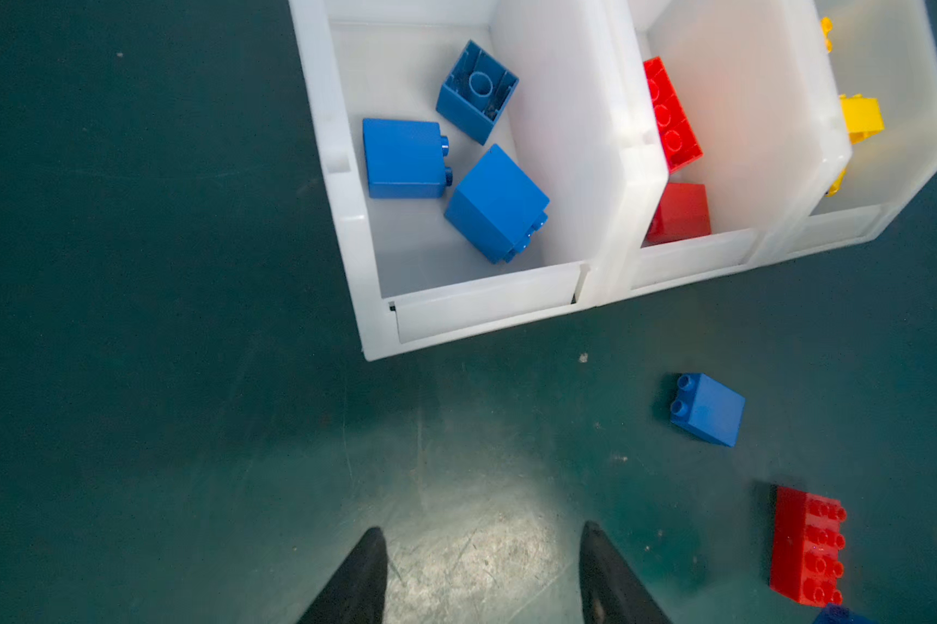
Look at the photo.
Operator: Planning a pinch grasp: is the blue lego at (479, 87) narrower than the 14 mm finger gap?
A: No
B: Yes
Robot: A
